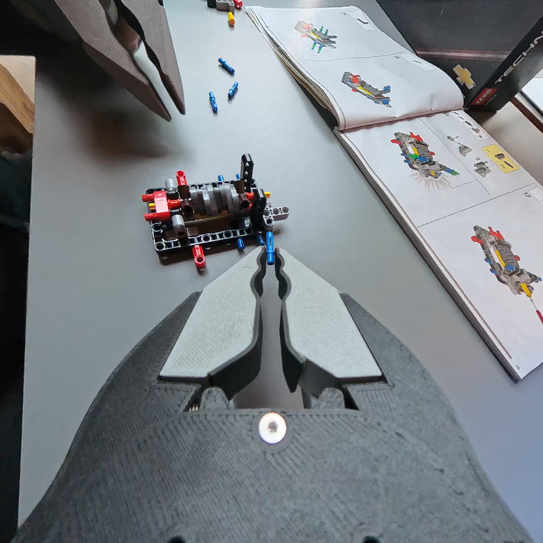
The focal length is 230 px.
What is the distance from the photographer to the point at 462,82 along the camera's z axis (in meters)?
0.29

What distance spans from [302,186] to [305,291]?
14.7 cm

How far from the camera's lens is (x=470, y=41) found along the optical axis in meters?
0.28

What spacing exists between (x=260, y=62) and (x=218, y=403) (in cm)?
36.7

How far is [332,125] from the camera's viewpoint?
0.25 metres

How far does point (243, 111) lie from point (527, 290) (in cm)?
31.6

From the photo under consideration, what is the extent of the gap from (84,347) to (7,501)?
0.586 feet

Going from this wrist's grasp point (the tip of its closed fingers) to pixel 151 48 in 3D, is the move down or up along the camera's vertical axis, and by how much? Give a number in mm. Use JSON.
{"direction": "up", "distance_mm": 149}

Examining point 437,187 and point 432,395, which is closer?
point 432,395

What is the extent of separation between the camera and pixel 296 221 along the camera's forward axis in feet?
0.65

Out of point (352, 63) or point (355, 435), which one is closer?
point (355, 435)

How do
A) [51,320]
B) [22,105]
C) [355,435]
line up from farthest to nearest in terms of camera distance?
[22,105] > [51,320] > [355,435]

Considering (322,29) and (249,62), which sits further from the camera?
(322,29)

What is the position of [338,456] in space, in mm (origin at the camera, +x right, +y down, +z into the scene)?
(13, 37, 46)

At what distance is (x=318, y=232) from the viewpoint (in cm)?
19.6

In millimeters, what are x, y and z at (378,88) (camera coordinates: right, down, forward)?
(133, -227, 283)

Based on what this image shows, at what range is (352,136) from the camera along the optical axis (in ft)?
0.80

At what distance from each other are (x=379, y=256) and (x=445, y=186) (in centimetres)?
12.0

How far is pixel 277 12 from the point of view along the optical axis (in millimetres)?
333

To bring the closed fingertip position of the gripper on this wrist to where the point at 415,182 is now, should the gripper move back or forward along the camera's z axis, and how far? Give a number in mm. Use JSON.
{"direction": "forward", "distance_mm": 76}

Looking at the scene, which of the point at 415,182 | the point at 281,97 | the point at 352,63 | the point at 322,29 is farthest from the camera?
the point at 322,29

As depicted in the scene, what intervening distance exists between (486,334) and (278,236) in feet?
0.58

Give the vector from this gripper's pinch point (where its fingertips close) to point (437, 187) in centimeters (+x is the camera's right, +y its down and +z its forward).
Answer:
(16.9, -7.1, 7.8)

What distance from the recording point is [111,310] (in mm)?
149

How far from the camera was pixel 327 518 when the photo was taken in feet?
0.13

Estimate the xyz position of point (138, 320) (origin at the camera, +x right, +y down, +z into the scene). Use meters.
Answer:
(-0.087, 0.032, 0.149)

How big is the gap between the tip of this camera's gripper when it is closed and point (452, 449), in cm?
12.2
